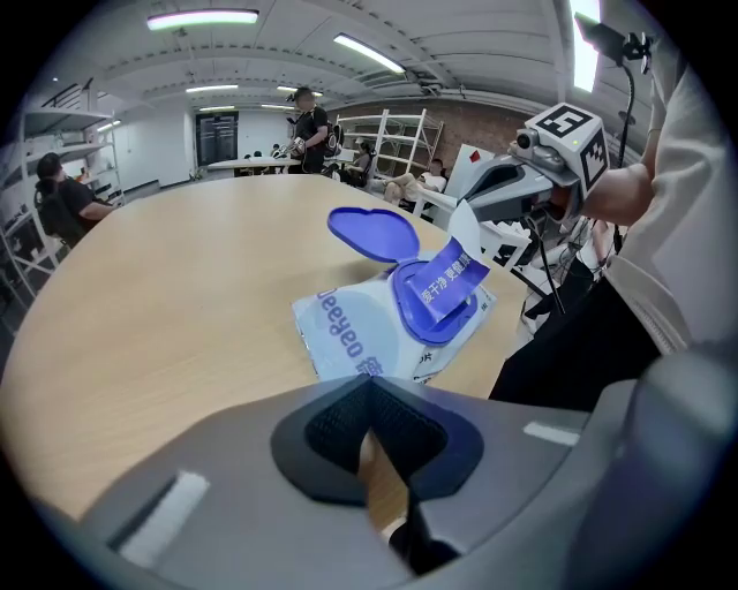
What's the extra depth of the point at column 494, row 373 beyond the point at column 352, row 297, in cm?
=> 2.0 centimetres
What's the extra depth of the point at column 377, row 137 beyond the point at column 443, row 285, in cm?
=> 286.8 centimetres
What depth does the camera see the strip seen at column 449, row 278 at, in cm?
=> 13.0 centimetres
How much distance lies between the point at column 352, row 297 and the strip seen at column 449, row 278, point to point, in cm?
=> 7.7 centimetres
Is the point at column 278, row 373 out past 6.7 centimetres from the camera? Reply YES or NO.
=> YES
